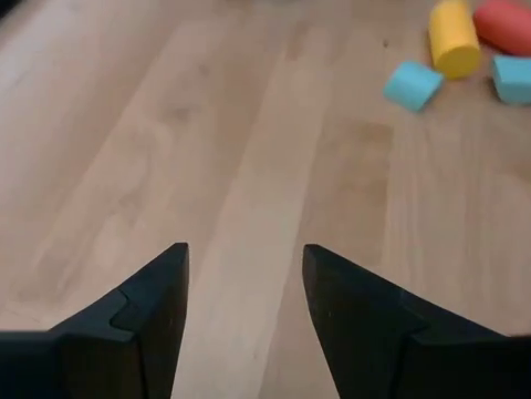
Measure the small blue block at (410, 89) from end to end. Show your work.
True span: about 3.2 cm
Opposite edges: (402, 106), (423, 65)
Span in pixels = sqrt((423 - 402)^2 + (106 - 65)^2) = 46 px
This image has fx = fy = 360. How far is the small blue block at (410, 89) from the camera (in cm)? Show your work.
Depth = focal length * true span / span in pixels = 360 * 3.2 / 46 = 25.0 cm
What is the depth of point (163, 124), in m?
0.254
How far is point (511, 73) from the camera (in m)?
0.249
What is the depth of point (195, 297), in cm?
19.0
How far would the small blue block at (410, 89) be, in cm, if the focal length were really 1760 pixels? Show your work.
Depth = focal length * true span / span in pixels = 1760 * 3.2 / 46 = 122.4 cm
